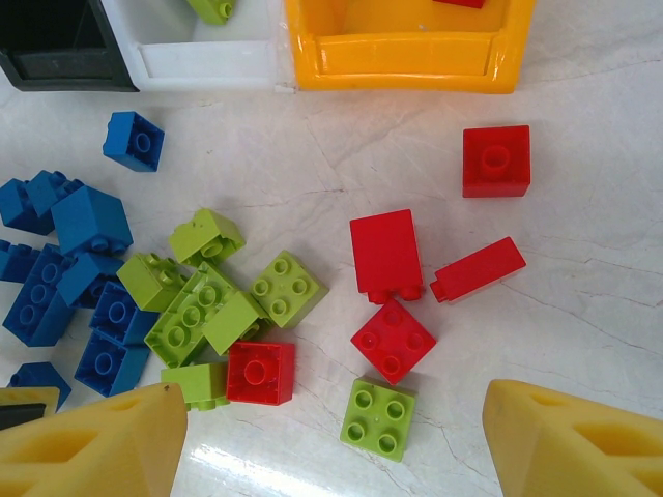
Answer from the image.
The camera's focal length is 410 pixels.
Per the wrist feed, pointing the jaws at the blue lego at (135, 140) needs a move up.
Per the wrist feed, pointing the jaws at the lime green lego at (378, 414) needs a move down.
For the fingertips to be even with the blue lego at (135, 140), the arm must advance 21 cm.
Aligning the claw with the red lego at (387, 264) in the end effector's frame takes 3 cm to the right and 2 cm down.
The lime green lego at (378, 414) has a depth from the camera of 20 cm.
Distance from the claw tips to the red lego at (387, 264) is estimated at 12 cm.
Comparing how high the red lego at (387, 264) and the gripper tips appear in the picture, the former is higher.
